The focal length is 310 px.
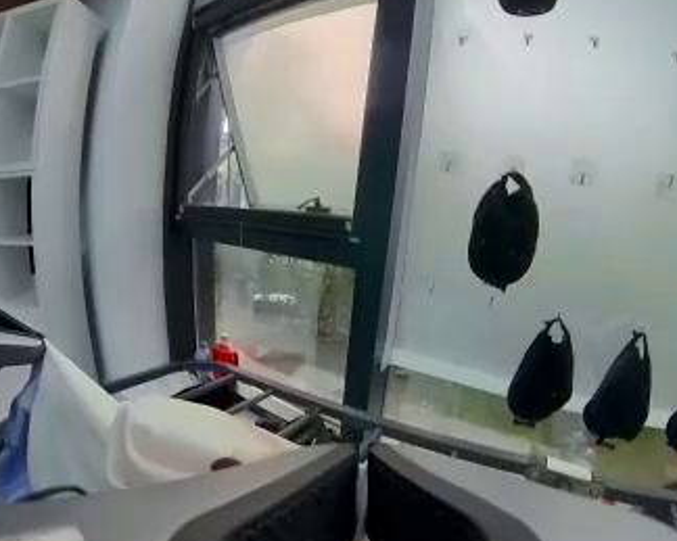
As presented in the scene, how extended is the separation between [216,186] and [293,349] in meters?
0.763

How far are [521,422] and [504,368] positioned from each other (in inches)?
5.94

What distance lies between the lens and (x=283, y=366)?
1.142 meters

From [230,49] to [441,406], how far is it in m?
1.496

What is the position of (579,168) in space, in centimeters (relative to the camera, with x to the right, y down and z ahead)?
(50.0, -22.5, 54.5)

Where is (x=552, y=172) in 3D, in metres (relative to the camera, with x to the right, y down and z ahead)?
(0.451, -0.218, 0.578)

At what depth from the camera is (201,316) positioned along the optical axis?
137.5 centimetres

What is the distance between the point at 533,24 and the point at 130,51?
4.100ft

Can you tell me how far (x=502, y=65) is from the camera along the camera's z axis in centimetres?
60.3

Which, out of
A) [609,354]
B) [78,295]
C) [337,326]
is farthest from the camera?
[78,295]

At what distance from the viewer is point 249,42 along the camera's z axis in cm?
107.4

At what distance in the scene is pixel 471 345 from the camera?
71.7cm

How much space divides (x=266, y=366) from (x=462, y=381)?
0.764 m

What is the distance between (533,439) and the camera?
645mm

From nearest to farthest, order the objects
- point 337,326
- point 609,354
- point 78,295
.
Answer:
point 609,354, point 337,326, point 78,295

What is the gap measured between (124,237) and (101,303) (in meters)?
0.333

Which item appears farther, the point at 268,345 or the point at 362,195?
the point at 268,345

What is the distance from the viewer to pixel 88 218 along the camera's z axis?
3.683ft

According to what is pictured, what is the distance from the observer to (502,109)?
620 millimetres

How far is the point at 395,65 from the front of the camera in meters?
0.648

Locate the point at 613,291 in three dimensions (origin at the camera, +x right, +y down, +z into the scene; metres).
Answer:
(0.578, 0.036, 0.528)

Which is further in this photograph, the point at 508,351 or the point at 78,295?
the point at 78,295

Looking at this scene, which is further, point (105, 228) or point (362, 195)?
point (105, 228)
